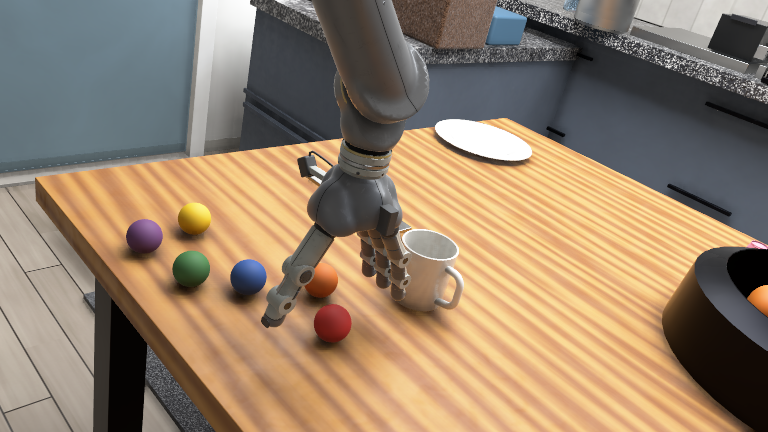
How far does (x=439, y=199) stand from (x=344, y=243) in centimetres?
31.0

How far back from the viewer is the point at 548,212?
1390 millimetres

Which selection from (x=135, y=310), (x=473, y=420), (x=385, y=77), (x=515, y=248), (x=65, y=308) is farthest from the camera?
(x=65, y=308)

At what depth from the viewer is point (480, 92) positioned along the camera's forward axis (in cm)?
267.8

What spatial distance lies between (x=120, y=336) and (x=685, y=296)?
95.4cm

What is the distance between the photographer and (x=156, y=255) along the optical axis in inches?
37.08

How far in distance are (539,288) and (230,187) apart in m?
0.58

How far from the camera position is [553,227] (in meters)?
1.33

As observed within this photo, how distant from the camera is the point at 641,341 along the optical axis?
1.02m

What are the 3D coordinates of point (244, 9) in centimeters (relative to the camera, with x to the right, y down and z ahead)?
(-61.2, -90.6, 283.5)

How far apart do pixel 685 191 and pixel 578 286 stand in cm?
192.0

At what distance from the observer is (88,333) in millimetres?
1834

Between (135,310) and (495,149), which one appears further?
(495,149)

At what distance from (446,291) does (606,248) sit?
17.39 inches

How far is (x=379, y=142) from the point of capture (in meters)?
0.71

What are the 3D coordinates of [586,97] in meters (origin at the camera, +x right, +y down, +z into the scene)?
(0.960, -0.562, 3.064)

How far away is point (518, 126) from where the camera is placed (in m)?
1.90

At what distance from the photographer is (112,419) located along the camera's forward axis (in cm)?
122.4

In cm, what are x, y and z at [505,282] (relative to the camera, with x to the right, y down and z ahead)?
(20.5, 11.2, 109.0)

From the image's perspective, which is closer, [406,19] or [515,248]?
[515,248]

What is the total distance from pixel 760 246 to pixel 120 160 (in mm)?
2400

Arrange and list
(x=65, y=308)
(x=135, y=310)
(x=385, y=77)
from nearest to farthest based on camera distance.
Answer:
(x=385, y=77) < (x=135, y=310) < (x=65, y=308)

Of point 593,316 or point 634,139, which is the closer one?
point 593,316
